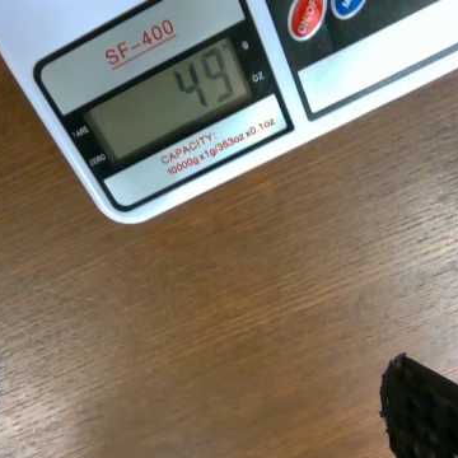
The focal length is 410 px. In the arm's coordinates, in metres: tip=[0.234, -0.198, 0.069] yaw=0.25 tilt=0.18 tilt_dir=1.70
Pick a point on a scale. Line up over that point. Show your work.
Scale: pixel (180, 88)
Where the gripper would land: (192, 258)
Offset right in the picture ≈ -0.004 m
Offset up in the picture ≈ 0.066 m
Picture right, in the arm's axes = (cos(yaw), sin(yaw)) = (cos(0.25), sin(0.25)) = (0.969, 0.247)
Picture up, in the arm's axes = (-sin(yaw), cos(yaw)) = (-0.247, 0.969)
Move = offset right × picture right + offset up × picture up = -0.004 × (0.969, 0.247) + 0.066 × (-0.247, 0.969) = (-0.020, 0.063) m
New position = tip + move = (0.234, -0.198) + (-0.020, 0.063) = (0.214, -0.135) m
Length of the move = √((-0.020)² + 0.063²) = 0.066 m
Lined up before the move (within 0.02 m)? 0.066 ≥ 0.02, so no
